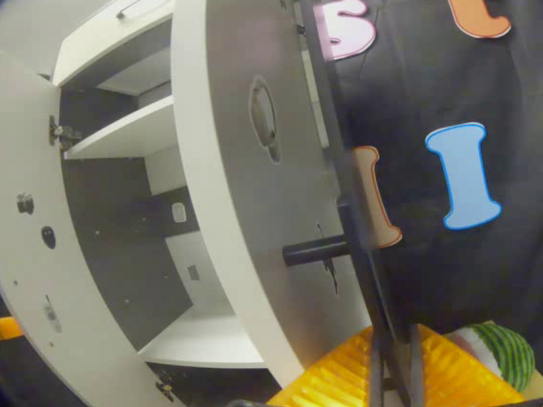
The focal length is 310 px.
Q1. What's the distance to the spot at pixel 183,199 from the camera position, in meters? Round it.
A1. 0.60

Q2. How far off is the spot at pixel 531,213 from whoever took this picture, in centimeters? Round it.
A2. 40

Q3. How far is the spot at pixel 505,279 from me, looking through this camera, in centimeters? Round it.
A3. 46

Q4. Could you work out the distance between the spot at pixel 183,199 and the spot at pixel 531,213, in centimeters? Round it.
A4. 66

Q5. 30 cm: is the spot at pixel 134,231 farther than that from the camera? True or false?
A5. True.

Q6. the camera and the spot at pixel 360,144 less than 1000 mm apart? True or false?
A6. True.

